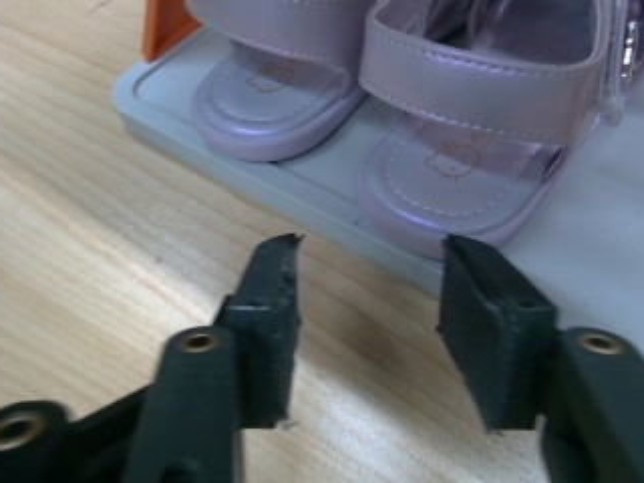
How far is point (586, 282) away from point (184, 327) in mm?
121

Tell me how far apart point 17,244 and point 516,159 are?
17.4 centimetres

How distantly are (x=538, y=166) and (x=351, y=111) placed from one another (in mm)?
70

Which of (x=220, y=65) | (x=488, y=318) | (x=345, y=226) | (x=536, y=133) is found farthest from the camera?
(x=220, y=65)

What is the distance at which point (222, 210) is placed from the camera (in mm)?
162

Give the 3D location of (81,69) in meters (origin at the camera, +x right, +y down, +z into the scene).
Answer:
(-0.120, -0.086, 0.220)

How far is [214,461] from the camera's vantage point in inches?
1.88

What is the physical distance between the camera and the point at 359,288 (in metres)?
0.139

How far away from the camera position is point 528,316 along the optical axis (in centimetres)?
6.8

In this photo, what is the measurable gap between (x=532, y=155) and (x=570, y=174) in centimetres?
2.8

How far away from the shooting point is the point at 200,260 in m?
0.151

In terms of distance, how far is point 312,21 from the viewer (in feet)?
0.389

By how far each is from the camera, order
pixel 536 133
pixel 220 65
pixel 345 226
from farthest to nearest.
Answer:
1. pixel 220 65
2. pixel 345 226
3. pixel 536 133

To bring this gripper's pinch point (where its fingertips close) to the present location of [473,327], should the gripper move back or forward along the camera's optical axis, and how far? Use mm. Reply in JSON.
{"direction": "back", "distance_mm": 33}

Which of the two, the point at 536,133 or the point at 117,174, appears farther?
the point at 117,174

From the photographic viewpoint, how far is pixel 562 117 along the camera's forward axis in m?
0.103

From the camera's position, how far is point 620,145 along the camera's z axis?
152 mm

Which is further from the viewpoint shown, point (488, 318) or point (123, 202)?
point (123, 202)

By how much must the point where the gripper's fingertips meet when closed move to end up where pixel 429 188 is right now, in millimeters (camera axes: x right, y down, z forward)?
(20, -22, 15)

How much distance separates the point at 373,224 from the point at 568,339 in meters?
0.079

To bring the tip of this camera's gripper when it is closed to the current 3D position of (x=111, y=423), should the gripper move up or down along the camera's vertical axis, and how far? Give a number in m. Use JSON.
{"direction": "down", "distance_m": 0.019}

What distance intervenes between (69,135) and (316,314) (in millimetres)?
141

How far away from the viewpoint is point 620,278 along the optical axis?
0.124m

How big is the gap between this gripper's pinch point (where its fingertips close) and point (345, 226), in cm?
3.2

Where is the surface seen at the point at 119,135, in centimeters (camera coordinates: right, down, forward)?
(-8.7, -4.6, 19.0)

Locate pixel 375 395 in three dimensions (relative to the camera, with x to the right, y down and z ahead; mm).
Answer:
(15, 43, 121)
